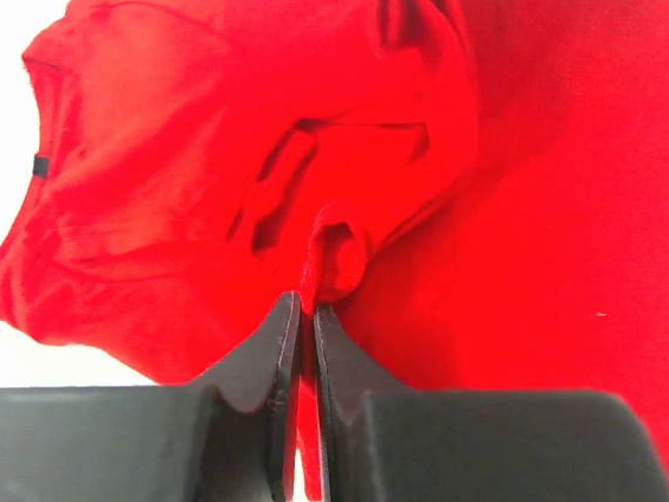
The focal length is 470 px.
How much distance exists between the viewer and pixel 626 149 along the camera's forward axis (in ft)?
0.57

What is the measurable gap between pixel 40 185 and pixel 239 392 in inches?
12.55

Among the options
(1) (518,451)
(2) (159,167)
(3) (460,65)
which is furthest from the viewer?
(2) (159,167)

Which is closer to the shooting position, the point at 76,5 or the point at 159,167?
the point at 159,167

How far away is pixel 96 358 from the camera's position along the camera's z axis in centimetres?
30.1

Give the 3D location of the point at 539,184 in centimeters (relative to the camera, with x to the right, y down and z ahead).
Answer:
(7.8, -2.6, 18.2)

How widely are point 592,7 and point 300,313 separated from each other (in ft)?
0.54

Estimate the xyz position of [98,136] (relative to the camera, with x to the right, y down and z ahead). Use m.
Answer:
(-0.153, -0.074, 0.292)

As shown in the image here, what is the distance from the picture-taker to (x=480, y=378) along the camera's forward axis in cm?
18.1

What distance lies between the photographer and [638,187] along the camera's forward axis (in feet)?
0.56

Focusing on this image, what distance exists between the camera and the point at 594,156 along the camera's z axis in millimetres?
177

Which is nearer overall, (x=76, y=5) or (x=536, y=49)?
(x=536, y=49)

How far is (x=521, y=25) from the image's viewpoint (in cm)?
18.8

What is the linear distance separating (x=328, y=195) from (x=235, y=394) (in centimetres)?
15.9

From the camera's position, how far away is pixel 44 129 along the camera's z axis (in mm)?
318

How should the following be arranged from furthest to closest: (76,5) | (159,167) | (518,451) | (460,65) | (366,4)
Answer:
(76,5) > (159,167) > (366,4) > (460,65) > (518,451)

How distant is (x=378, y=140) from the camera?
0.22 m

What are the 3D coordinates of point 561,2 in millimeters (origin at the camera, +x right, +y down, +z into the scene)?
(89, -97, 185)

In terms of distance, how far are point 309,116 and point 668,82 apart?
0.474ft

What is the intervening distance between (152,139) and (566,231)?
22.3 centimetres

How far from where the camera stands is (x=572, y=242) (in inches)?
6.92

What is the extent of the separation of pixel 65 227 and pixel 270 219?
15.6 cm
